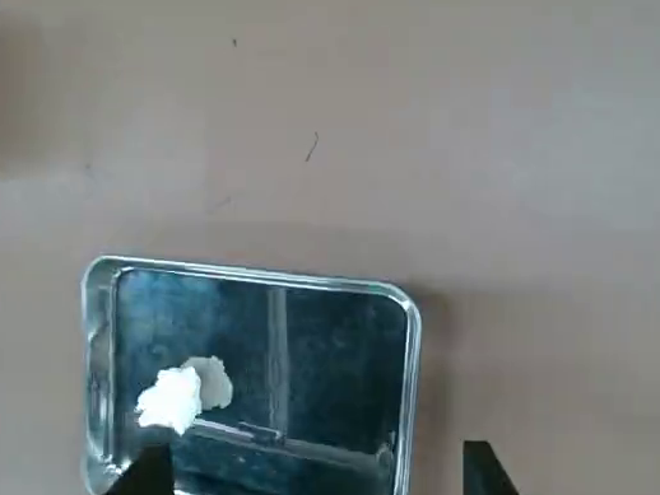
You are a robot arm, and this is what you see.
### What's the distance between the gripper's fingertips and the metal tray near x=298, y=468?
Around 211 mm, I'd say.

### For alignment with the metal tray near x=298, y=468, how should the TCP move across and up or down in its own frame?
Shift 28 mm left and 105 mm down.

